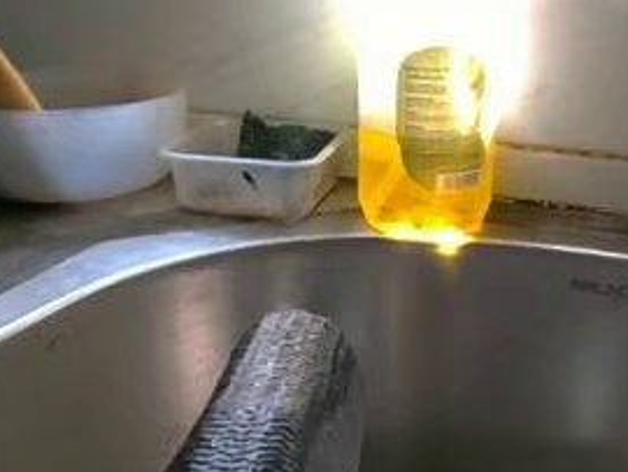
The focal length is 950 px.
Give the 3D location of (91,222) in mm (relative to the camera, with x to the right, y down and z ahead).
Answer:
(-114, -7, 517)

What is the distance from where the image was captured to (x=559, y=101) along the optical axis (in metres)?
0.506

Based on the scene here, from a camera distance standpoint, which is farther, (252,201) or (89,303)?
(252,201)

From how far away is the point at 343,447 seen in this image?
92 millimetres

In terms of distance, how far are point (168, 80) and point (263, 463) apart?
556mm

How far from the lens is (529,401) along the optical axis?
1.596 feet

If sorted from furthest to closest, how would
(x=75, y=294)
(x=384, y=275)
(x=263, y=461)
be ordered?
(x=384, y=275)
(x=75, y=294)
(x=263, y=461)

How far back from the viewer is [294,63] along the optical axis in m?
0.569

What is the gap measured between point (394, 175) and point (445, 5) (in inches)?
3.49

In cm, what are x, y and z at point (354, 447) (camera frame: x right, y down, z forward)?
(0.4, 2.2, 9.8)

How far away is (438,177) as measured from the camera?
1.558 ft

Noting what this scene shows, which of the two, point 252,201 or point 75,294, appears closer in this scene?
point 75,294

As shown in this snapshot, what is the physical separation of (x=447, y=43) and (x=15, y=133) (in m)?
0.224

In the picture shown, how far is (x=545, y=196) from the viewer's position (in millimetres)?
524

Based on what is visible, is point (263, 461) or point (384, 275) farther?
point (384, 275)

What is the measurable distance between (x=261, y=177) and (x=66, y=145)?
0.100m

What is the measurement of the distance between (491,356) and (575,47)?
0.171m

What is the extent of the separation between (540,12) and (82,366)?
0.951 ft

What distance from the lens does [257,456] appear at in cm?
7.2

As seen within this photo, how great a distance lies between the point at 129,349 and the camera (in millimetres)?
441

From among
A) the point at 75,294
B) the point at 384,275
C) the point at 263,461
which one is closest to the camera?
the point at 263,461

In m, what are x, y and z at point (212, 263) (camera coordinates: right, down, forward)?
(-0.047, 0.014, 0.472)

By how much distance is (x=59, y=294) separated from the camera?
0.425 metres
